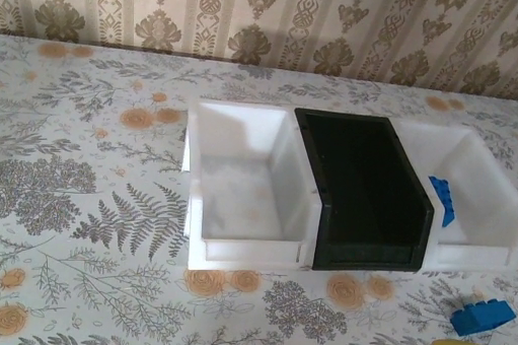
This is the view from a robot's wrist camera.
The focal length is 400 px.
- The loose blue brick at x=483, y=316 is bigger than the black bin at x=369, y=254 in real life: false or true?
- false
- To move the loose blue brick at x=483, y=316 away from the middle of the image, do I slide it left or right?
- right
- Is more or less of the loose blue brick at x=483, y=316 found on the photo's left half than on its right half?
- less
